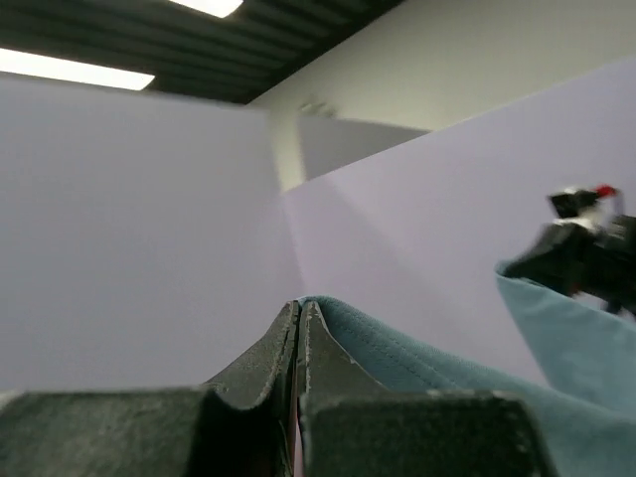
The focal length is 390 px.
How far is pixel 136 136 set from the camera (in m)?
0.861

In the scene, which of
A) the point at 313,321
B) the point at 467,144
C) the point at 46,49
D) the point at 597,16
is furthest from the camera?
the point at 46,49

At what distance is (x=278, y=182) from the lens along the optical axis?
115.7 centimetres

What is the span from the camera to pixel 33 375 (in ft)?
2.298

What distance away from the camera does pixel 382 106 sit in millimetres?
3268

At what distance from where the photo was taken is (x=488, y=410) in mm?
33

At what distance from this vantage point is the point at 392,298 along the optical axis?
3.444 ft

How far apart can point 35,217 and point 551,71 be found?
2822mm

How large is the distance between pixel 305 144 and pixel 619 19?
226.3cm

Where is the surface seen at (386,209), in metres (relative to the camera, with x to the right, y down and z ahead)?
(0.162, -0.086, 1.023)

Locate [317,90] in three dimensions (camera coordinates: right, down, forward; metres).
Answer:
(-0.067, -1.450, 3.715)

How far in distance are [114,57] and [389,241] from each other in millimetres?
3219

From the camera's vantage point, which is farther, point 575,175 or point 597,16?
point 597,16

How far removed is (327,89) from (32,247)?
130.46 inches

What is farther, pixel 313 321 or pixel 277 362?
pixel 313 321

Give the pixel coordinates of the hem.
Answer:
(417, 363)

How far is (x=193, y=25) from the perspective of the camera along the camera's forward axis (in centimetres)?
299.4

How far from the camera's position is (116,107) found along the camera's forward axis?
2.738ft
